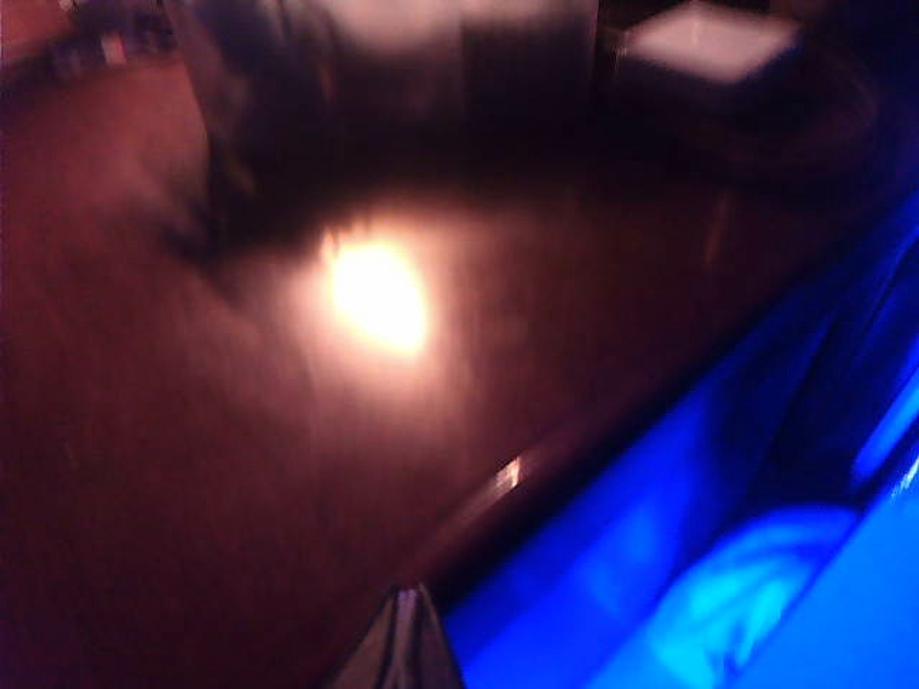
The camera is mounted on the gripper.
- need to line the fingers up with the pale block at pixel [711, 43], which way, left or right?
- Right
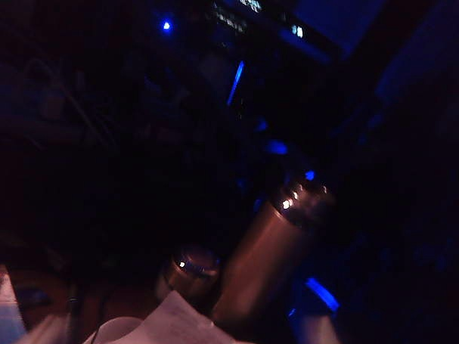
- need to line the fingers up with the bronze bottle at pixel [274, 252], which way, left or right?
- Right
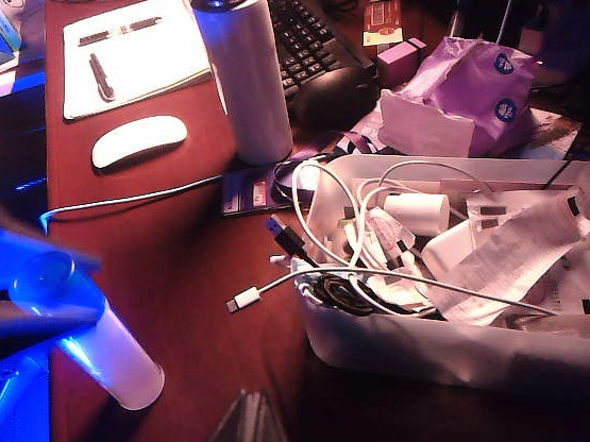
- need to line the fingers up with the steel flask at pixel [245, 63], which way, left or right?
- Left
